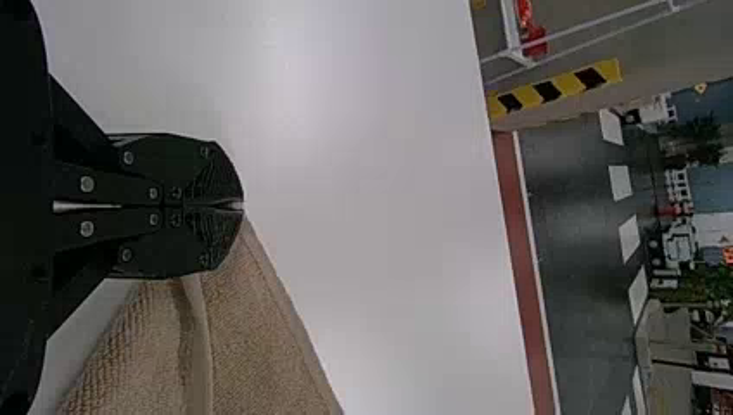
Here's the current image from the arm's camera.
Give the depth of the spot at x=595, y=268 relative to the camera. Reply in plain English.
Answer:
Depth: 416 cm.
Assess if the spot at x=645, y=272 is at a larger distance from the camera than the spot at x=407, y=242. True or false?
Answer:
True
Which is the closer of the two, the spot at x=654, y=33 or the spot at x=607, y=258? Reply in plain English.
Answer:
The spot at x=654, y=33, by the look of it.
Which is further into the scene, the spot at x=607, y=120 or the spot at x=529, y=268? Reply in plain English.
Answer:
The spot at x=607, y=120 lies farther out.
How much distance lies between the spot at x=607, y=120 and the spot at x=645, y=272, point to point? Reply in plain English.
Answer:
The distance is about 307 cm.
